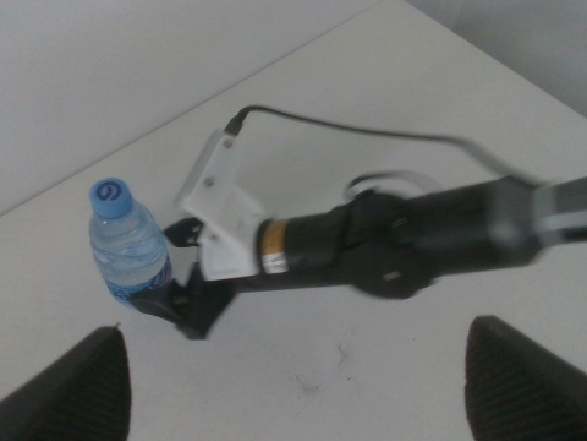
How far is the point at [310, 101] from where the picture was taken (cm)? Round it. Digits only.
76

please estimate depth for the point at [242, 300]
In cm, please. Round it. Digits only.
58

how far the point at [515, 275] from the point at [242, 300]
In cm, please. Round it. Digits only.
30

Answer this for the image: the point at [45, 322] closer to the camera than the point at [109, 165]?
Yes

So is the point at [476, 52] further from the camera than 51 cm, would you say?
Yes

